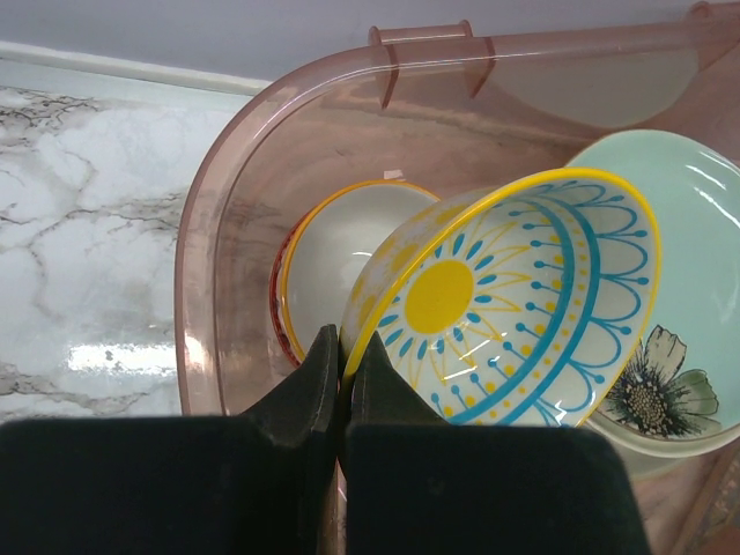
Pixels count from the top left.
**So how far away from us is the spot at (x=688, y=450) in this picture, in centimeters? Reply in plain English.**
The distance between the lens and the spot at (x=688, y=450) is 28.4 cm.

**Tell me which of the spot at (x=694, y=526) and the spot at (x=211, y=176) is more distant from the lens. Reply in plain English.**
Of the two, the spot at (x=694, y=526) and the spot at (x=211, y=176), the farther is the spot at (x=694, y=526).

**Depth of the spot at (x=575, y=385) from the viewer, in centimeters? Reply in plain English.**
The spot at (x=575, y=385) lies at roughly 17.7 cm from the camera.

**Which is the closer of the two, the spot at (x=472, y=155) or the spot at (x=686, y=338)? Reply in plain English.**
Comparing the spot at (x=472, y=155) with the spot at (x=686, y=338), the nearer to the camera is the spot at (x=686, y=338).

